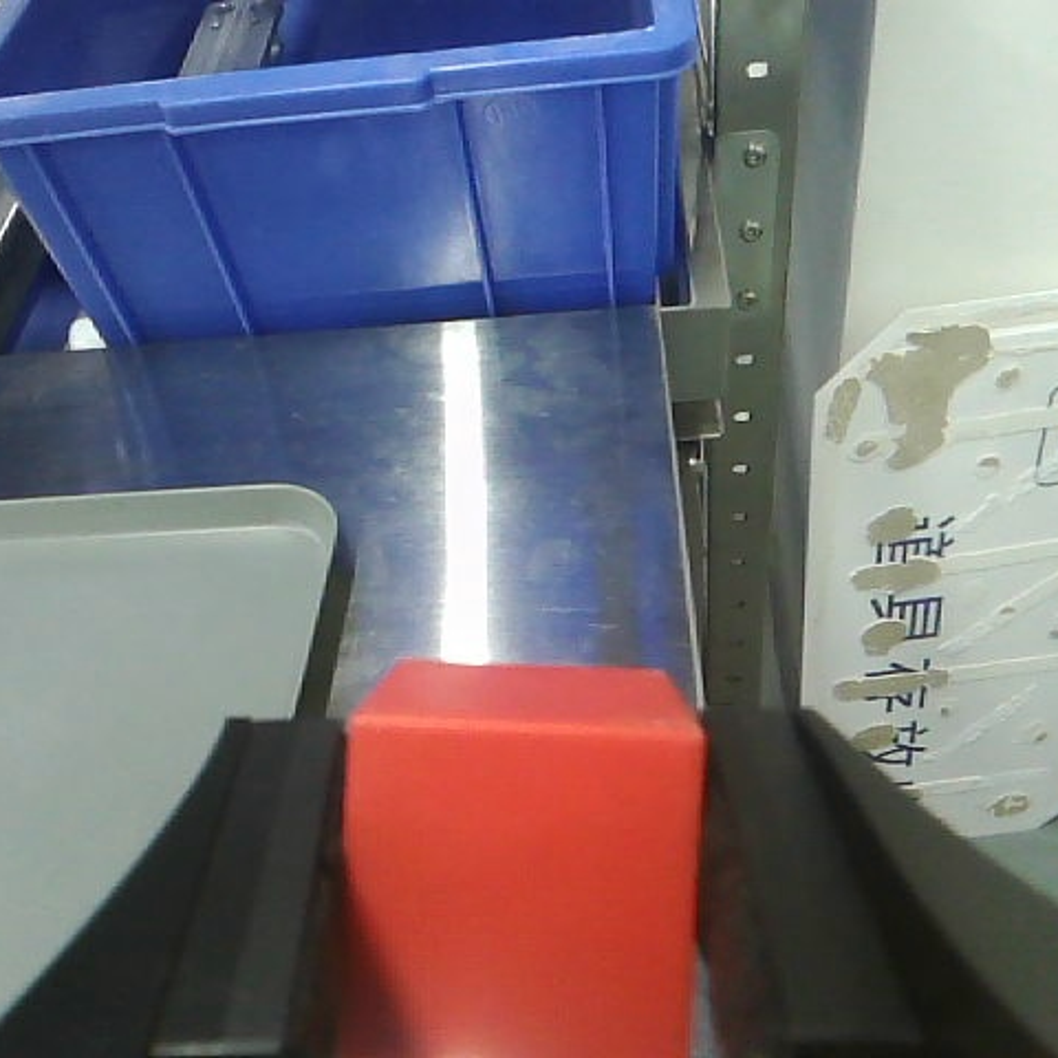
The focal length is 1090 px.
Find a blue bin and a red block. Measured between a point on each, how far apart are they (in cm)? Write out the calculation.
Blue bin: pixel (441, 159), depth ~ 50.9 cm
Red block: pixel (521, 832), depth ~ 9.9 cm
Gap across the image ~ 18.9 cm
Depth gap = 50.9 - 9.9 = 41.0 cm
Straight-line distance = sqrt(gap across the image**2 + depth gap**2) = sqrt(18.9**2 + 41.0**2) = 45.1 cm
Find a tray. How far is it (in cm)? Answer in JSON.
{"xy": [29, 662], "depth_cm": 42.5}
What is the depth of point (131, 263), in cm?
55.7
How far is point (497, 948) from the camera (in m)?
0.10
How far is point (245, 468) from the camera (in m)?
0.51
